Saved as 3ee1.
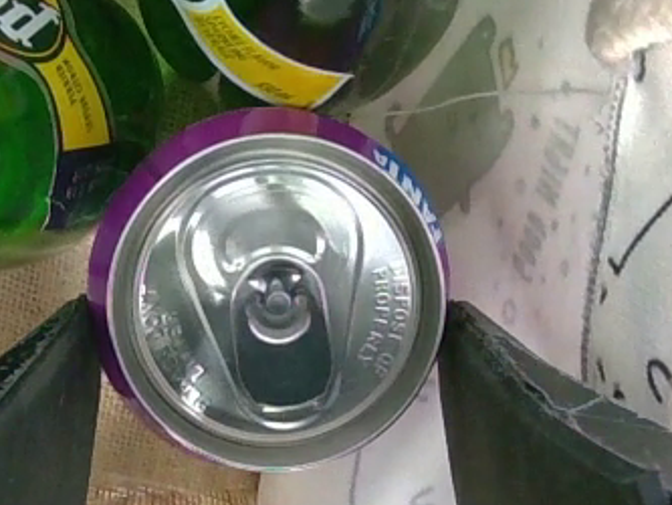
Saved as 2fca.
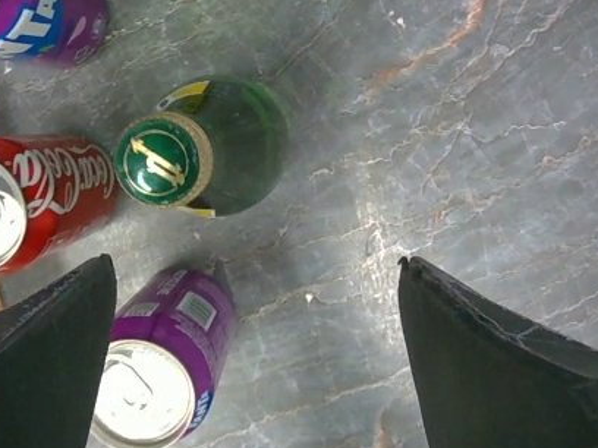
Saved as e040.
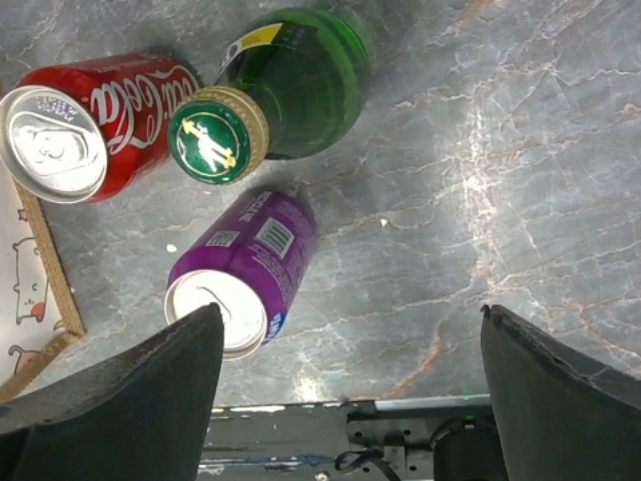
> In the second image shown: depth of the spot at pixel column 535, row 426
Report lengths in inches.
approx. 3.1 inches
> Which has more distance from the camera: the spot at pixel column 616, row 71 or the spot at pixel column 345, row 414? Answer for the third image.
the spot at pixel column 345, row 414
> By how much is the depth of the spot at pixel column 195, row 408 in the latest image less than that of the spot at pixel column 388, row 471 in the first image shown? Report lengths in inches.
1.6 inches
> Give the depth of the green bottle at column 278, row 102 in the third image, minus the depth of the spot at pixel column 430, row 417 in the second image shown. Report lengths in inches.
2.1 inches
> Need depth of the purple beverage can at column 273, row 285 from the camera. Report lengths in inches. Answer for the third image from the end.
approx. 5.1 inches
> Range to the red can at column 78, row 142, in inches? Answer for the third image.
approx. 9.5 inches
